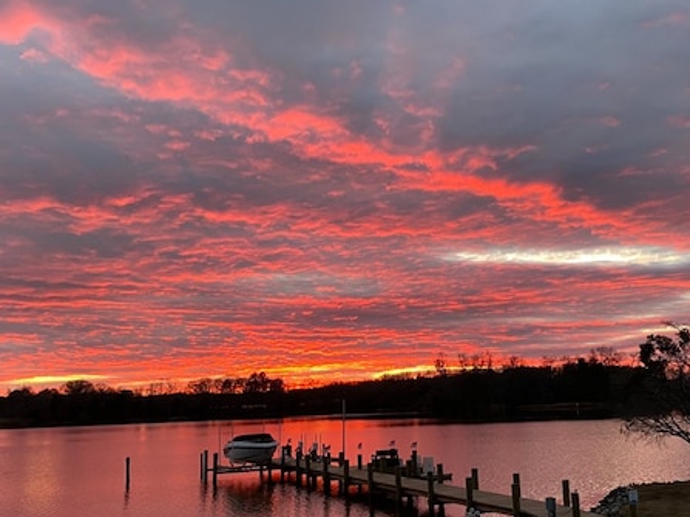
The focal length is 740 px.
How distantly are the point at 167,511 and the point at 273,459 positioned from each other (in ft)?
69.5

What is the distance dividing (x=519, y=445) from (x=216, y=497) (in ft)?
110

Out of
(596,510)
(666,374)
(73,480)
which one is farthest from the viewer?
(73,480)

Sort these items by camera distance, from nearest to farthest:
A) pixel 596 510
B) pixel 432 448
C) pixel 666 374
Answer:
pixel 596 510 → pixel 666 374 → pixel 432 448

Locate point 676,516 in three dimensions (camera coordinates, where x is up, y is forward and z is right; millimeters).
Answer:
(-8470, 23638, 10884)

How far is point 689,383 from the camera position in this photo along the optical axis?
3104 cm

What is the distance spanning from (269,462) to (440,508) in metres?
23.7

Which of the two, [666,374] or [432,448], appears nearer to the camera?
[666,374]

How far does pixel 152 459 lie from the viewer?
7533cm

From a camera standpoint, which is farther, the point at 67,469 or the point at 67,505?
the point at 67,469

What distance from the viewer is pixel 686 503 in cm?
2600

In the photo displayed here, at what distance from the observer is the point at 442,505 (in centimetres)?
3808

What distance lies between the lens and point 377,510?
1549 inches

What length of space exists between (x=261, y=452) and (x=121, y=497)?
14.2 metres

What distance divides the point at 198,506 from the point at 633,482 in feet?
79.9

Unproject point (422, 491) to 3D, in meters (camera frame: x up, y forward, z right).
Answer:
(-11.20, 35.41, 3.72)

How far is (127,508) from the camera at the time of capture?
139 feet

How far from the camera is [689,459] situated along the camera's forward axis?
52556 mm

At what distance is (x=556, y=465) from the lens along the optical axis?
50.7 m

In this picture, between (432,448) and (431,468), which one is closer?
(431,468)

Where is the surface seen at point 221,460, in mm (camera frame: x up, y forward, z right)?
(-19819, 73524, -12002)

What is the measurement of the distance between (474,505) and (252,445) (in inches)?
1288

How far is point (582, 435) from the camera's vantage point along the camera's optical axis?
76.7m
